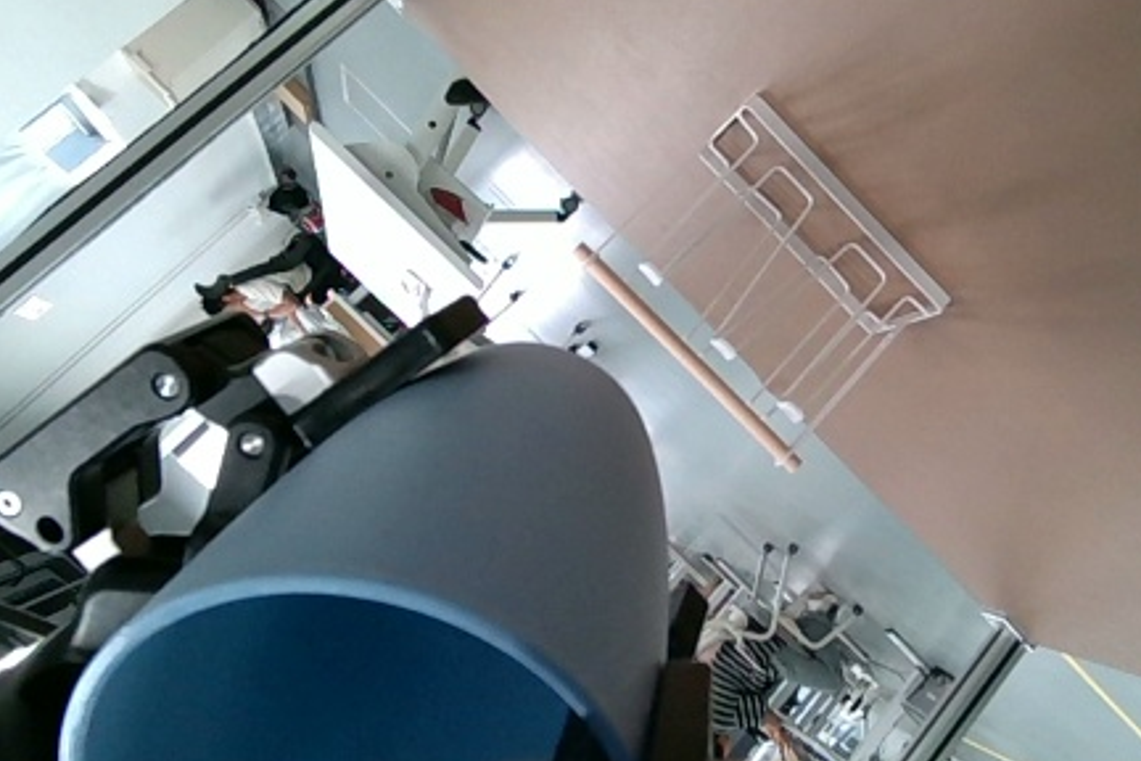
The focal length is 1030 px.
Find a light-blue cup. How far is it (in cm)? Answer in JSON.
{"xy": [445, 585], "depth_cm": 11.9}
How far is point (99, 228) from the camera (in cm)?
116.2
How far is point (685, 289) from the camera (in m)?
1.206
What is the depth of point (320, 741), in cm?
17.7
